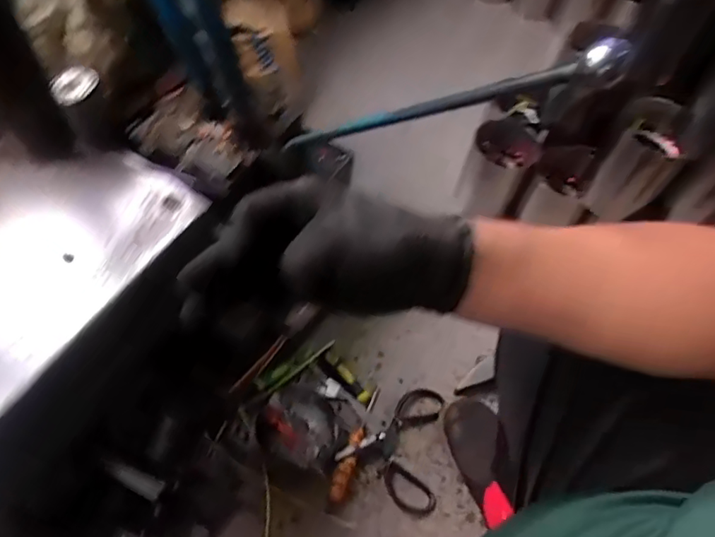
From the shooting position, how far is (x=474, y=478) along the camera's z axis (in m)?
0.830

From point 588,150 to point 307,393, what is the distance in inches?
27.78

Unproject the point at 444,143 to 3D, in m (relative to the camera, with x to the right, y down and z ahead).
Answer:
(0.176, -0.255, 1.140)

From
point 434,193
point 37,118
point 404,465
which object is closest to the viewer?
point 37,118

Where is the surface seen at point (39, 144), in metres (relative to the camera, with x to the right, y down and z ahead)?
(-0.298, -0.116, 0.526)

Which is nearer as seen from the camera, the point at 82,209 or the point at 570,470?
the point at 570,470

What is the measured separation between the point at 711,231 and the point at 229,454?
0.710 meters

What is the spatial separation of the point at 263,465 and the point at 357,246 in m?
0.592

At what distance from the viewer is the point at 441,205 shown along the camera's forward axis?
1247mm

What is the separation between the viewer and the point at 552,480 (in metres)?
0.451

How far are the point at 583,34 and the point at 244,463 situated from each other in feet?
2.938

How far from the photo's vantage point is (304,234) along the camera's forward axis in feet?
1.089

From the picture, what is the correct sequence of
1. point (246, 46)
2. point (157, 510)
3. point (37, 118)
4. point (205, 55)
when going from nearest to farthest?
1. point (37, 118)
2. point (205, 55)
3. point (157, 510)
4. point (246, 46)

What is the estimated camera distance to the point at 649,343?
389 mm

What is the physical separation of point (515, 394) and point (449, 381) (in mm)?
425

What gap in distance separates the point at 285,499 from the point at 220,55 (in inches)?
23.85

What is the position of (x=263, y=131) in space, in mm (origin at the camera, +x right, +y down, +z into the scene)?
(-114, -167, 683)

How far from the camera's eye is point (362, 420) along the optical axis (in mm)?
867

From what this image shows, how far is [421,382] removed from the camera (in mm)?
930

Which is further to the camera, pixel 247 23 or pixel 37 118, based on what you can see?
pixel 247 23

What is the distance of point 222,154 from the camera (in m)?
0.666

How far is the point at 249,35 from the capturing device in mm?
996

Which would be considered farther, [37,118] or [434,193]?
[434,193]
